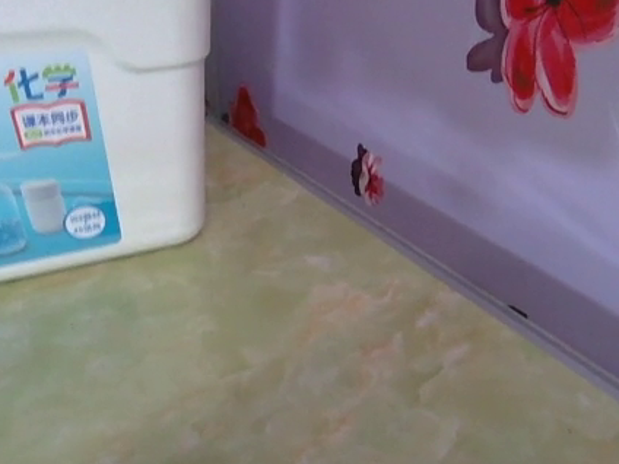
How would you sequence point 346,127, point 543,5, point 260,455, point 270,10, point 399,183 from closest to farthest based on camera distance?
point 260,455 < point 543,5 < point 399,183 < point 346,127 < point 270,10

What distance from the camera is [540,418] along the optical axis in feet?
0.74

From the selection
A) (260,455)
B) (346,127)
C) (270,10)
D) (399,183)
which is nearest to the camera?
(260,455)

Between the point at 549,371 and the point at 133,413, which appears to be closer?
the point at 133,413

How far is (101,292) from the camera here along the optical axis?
286mm

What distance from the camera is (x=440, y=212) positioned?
38.7 centimetres

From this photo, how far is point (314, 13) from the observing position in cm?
43.3

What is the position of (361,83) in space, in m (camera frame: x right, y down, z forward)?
(0.037, -0.106, 0.415)

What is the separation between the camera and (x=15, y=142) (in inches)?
9.71

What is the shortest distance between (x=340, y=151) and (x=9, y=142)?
26.4cm

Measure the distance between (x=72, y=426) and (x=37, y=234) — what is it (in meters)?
0.10

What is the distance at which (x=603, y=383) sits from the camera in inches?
10.06

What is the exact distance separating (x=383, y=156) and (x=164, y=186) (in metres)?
0.18

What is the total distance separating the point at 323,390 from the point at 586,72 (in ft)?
0.65

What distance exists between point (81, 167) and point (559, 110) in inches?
9.40

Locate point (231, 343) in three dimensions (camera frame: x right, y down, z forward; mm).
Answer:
(-36, 51, 258)

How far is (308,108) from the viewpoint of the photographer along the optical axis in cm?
47.9

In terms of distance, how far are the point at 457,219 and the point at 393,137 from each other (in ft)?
0.25

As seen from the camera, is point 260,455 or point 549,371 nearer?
point 260,455

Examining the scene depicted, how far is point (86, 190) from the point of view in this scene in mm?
273

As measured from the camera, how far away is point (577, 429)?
8.72 inches

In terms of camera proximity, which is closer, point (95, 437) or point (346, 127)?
point (95, 437)

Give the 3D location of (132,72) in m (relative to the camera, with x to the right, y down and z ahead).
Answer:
(-0.076, -0.069, 0.251)
